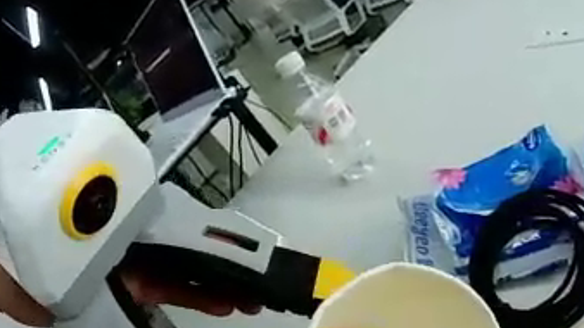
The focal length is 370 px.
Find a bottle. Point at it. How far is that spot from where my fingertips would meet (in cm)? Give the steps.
Where the fingertips would meet: at (325, 318), depth ≈ 12.8 cm
Bottle: at (330, 121), depth ≈ 41.4 cm
Ahead = object depth - fingertip depth = 41.4 - 12.8 = 28.6 cm
Right of the fingertips ≈ 3.0 cm
Down from the fingertips ≈ -11.0 cm
Straight-line distance = √(ahead² + right² + down²) = √(28.6² + 3.0² + (-11.0)²) = 30.8 cm
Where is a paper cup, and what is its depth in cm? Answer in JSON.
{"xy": [413, 309], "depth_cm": 11.1}
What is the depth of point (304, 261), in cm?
15.5
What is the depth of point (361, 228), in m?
0.381
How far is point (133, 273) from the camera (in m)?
0.161
